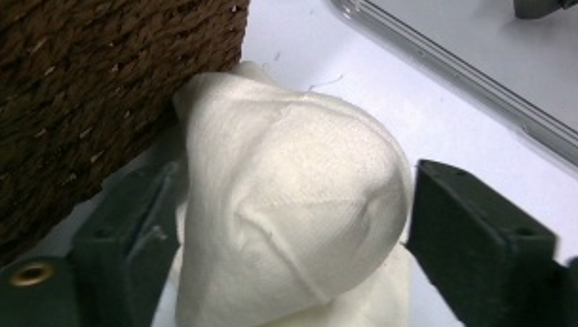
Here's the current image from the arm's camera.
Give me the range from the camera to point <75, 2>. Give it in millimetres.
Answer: Point <75, 2> sits about 84 mm away.
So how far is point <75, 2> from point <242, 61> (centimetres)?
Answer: ~10.6 cm
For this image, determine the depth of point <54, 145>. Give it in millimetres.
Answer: That's 113 mm.
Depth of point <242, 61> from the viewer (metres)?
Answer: Looks like 0.187 m.
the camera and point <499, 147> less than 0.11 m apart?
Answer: Nope
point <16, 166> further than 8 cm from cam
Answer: Yep
